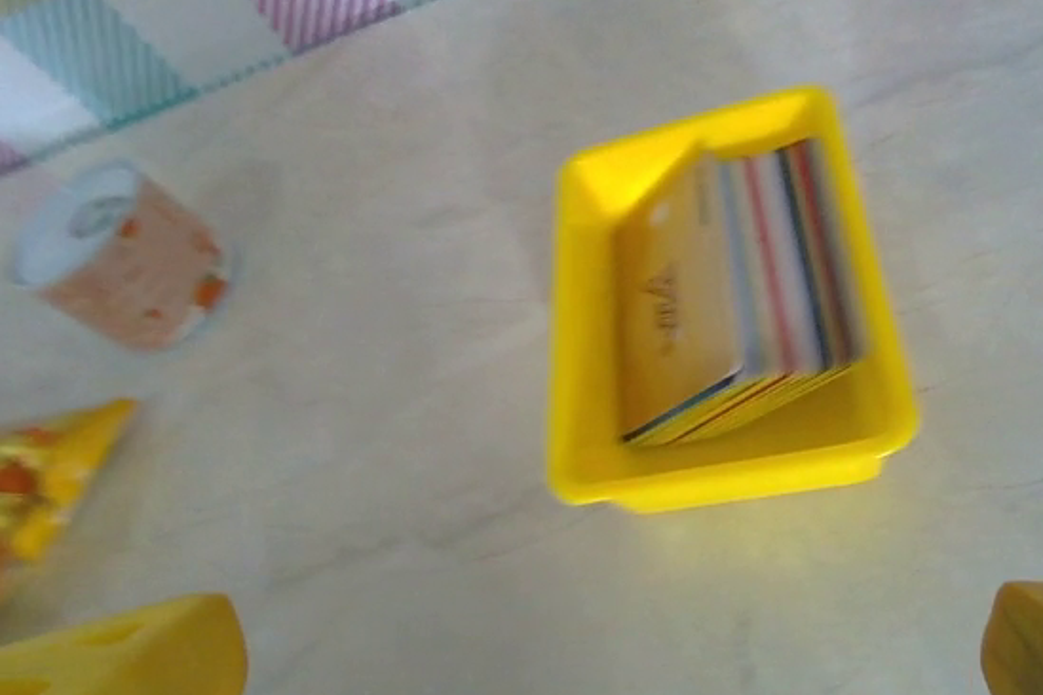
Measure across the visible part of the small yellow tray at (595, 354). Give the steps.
True size ~ 9.3 cm
Opposite edges: (551, 354), (881, 271)
Size in pixels = sqrt((881 - 551)**2 + (354 - 271)**2) = 340 px
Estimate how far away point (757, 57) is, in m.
0.313
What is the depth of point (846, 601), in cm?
19.5
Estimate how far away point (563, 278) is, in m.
0.233
